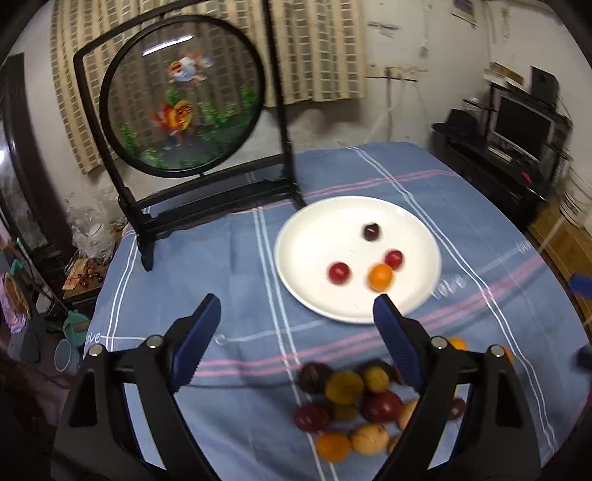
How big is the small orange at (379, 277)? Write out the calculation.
Real size ≈ 4.0 cm
Edges: (373, 290), (387, 264)
Apparent size = √((387 − 373)² + (290 − 264)²) = 30 px
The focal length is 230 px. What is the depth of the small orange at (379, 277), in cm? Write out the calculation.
Depth = focal length × real size / apparent size = 230 × 4.0 / 30 = 30.7 cm
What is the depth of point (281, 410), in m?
0.204
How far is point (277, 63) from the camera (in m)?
0.303
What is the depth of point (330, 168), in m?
0.550
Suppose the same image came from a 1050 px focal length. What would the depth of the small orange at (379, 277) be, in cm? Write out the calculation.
Depth = focal length × real size / apparent size = 1050 × 4.0 / 30 = 140.0 cm
